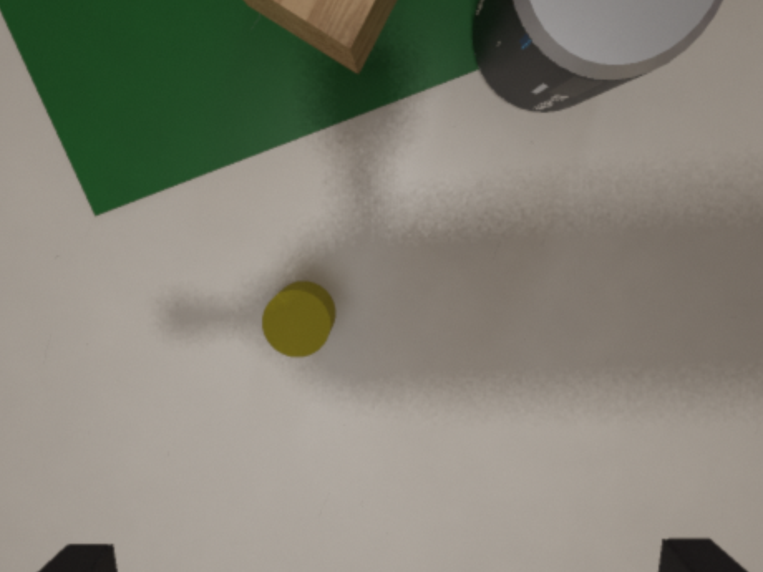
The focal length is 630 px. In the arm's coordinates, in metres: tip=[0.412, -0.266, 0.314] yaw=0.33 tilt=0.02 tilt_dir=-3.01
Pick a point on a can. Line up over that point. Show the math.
Can: pixel (586, 30)
Where the gripper would land: (391, 319)
Error right in the image: about 0.067 m
Error up in the image: about 0.121 m
Image right, in the arm's axes = (cos(yaw), sin(yaw)) = (cos(0.33), sin(0.33)) = (0.946, 0.324)
Image up, in the arm's axes = (-sin(yaw), cos(yaw)) = (-0.324, 0.946)
Move = error right * image right + error up * image up = 0.067 * (0.946, 0.324) + 0.121 * (-0.324, 0.946) = (0.024, 0.136) m
Goal = tip + move = (0.412, -0.266) + (0.024, 0.136) = (0.436, -0.130) m
Distance to move = sqrt(0.024^2 + 0.136^2) = 0.138 m
Lined up before moving (within 0.02 m)? 0.138 >= 0.02, so no
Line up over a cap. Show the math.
Cap: pixel (299, 319)
Where the gripper would land: (391, 319)
Error right in the image: about -0.046 m
Error up in the image: about 0.007 m
Image right, in the arm's axes = (cos(yaw), sin(yaw)) = (cos(0.33), sin(0.33)) = (0.946, 0.324)
Image up, in the arm's axes = (-sin(yaw), cos(yaw)) = (-0.324, 0.946)
Move = error right * image right + error up * image up = -0.046 * (0.946, 0.324) + 0.007 * (-0.324, 0.946) = (-0.046, -0.008) m
Goal = tip + move = (0.412, -0.266) + (-0.046, -0.008) = (0.366, -0.274) m
Distance to move = sqrt((-0.046)^2 + (-0.008)^2) = 0.047 m
Lined up before moving (within 0.02 m)? 0.047 >= 0.02, so no
